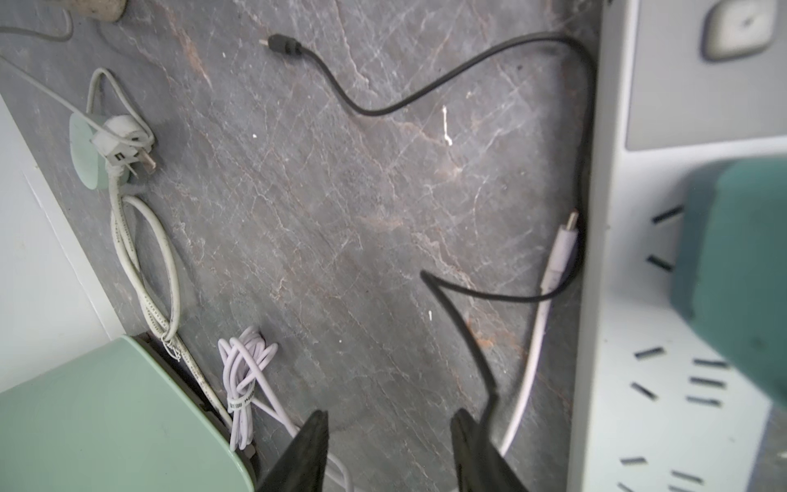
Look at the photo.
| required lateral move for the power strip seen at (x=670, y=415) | Right |
